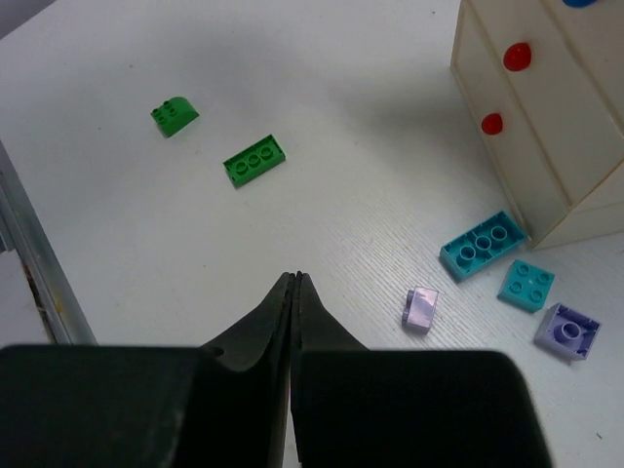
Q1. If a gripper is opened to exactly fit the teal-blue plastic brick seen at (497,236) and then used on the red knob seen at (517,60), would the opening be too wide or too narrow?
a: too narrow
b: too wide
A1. b

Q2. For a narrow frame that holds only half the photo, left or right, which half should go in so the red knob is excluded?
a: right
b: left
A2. b

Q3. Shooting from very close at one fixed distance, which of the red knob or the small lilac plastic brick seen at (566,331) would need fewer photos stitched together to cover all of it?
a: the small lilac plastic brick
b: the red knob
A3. b

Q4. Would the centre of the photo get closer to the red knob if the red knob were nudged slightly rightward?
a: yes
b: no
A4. b

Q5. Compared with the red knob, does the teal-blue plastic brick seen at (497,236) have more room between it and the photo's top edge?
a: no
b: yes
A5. b

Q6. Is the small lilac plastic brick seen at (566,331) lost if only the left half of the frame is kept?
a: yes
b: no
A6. a

